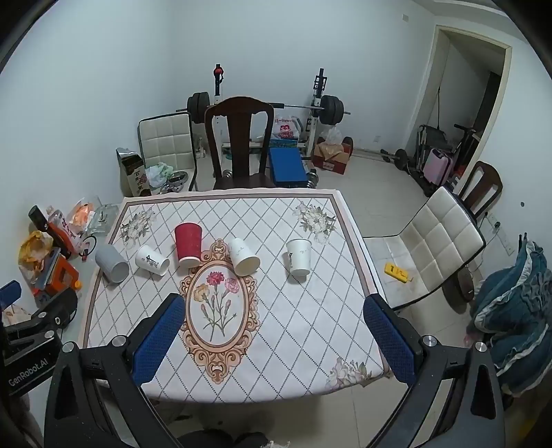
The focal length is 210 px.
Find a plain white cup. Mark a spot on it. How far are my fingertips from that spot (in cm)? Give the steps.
Where the fingertips would meet: pixel (276, 292), depth ≈ 12.9 cm
Plain white cup: pixel (246, 262), depth ≈ 53.7 cm
Ahead = object depth − fingertip depth = 53.7 − 12.9 = 40.8 cm
Right of the fingertips ≈ -7.3 cm
Down from the fingertips ≈ 3.6 cm
Distance = √(ahead² + right² + down²) = √(40.8² + (-7.3)² + 3.6²) = 41.6 cm
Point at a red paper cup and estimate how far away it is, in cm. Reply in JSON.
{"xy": [186, 232], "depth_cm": 55.9}
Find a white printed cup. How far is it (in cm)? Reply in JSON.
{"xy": [150, 260], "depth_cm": 51.1}
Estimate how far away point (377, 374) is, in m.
0.405
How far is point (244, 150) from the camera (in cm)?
127.3
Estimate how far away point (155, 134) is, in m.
1.198
